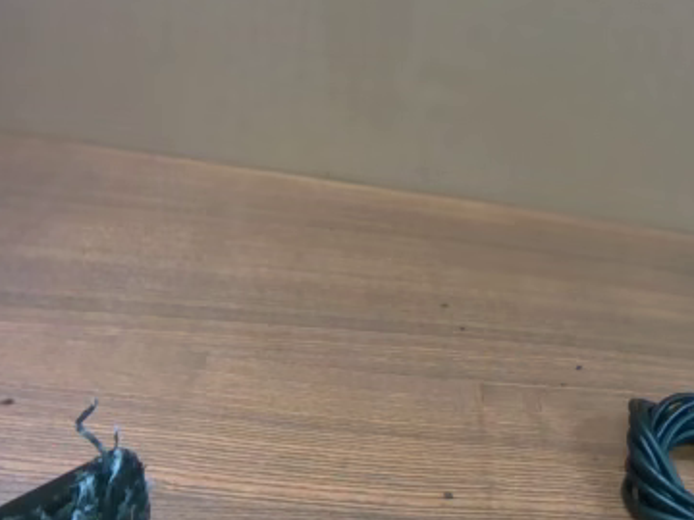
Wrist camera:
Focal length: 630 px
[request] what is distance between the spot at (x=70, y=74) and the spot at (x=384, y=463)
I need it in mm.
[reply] 472 millimeters
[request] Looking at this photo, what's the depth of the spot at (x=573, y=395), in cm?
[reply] 37.6 centimeters
